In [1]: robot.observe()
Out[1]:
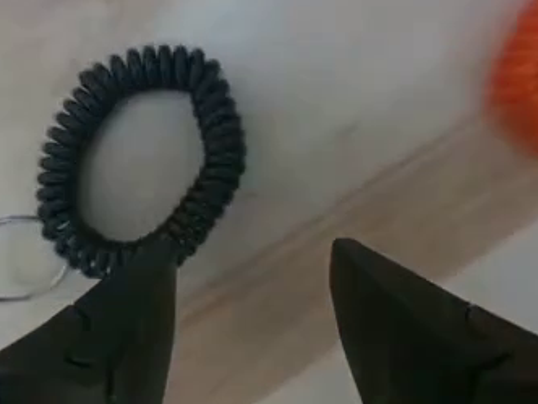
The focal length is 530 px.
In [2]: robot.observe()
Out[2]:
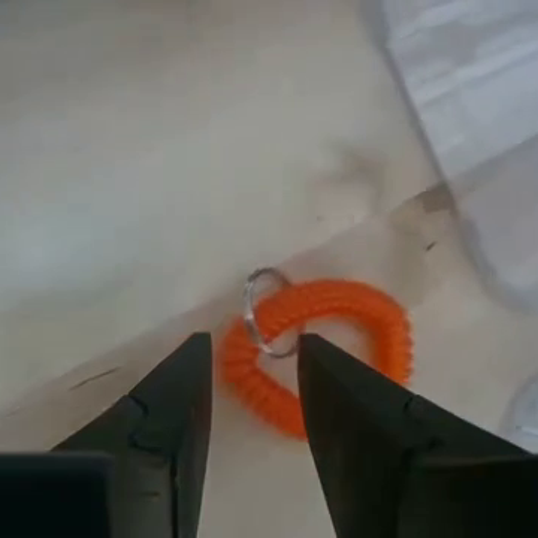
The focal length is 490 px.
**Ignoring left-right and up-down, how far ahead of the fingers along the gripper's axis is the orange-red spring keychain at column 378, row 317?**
3.5 cm

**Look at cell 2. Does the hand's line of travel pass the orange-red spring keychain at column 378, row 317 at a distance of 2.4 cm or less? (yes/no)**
no

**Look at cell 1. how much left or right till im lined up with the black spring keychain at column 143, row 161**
2.5 cm left

